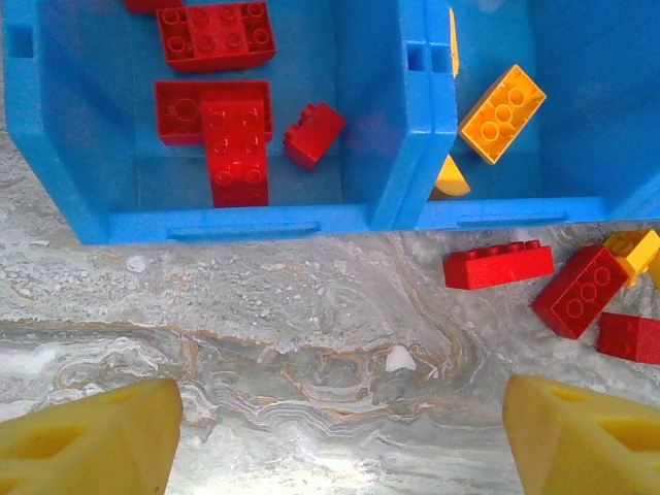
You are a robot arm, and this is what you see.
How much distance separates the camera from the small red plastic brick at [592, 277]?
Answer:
approximately 0.285 m
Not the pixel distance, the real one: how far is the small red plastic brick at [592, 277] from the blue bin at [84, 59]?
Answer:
approximately 0.329 m
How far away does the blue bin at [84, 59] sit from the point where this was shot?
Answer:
approximately 0.173 m
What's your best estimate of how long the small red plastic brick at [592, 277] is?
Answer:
approximately 0.068 m
